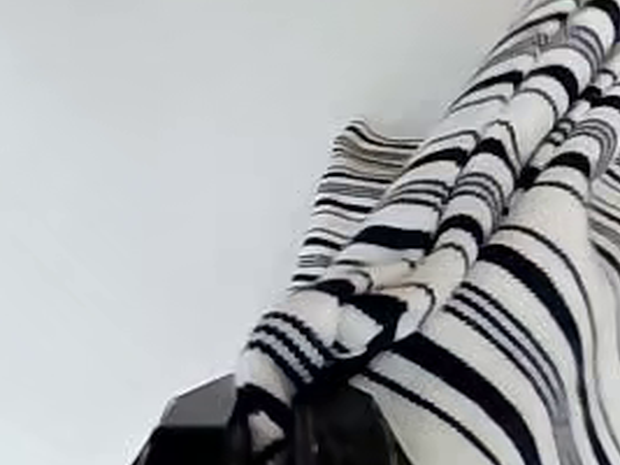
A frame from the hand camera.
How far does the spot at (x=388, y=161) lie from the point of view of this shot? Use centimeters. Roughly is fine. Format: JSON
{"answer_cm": 30}

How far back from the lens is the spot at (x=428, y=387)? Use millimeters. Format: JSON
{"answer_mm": 112}

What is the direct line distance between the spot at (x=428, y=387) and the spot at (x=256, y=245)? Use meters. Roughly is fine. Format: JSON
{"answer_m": 0.18}

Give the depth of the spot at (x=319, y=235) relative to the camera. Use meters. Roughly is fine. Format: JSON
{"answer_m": 0.27}

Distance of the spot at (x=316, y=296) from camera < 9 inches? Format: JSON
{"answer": true}

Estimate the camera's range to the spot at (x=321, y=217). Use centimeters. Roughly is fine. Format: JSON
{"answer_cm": 28}

